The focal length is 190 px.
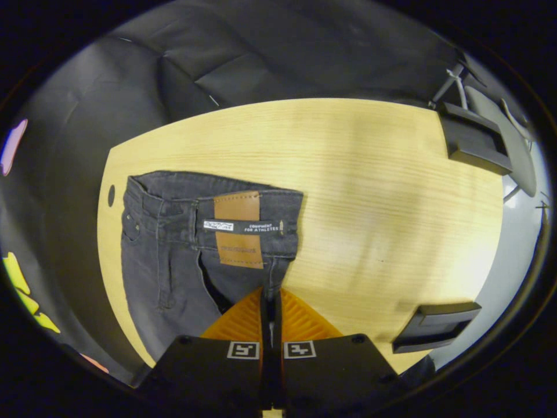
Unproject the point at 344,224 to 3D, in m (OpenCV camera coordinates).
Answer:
(0.046, 0.012, 0.125)

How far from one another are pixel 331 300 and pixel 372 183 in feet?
0.339

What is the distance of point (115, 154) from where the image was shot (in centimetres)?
31.3

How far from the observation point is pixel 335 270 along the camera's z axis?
125 mm

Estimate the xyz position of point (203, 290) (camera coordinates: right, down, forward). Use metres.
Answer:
(-0.072, 0.091, 0.156)

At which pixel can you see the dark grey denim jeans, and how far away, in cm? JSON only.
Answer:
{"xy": [169, 261], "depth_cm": 17.5}

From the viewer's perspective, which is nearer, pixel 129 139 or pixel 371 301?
pixel 371 301

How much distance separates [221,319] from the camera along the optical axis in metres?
0.089

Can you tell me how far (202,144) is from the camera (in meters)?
0.179

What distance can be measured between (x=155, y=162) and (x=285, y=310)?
0.851 ft

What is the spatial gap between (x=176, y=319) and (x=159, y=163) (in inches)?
9.35

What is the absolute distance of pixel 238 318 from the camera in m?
0.092

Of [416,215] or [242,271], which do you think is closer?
[416,215]

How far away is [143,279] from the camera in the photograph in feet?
0.675

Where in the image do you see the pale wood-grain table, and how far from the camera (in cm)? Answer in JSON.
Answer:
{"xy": [361, 191], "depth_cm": 12.2}

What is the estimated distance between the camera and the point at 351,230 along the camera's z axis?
123mm

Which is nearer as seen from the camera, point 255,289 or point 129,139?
point 255,289

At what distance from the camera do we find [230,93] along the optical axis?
0.613 metres

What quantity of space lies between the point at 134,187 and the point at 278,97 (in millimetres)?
726
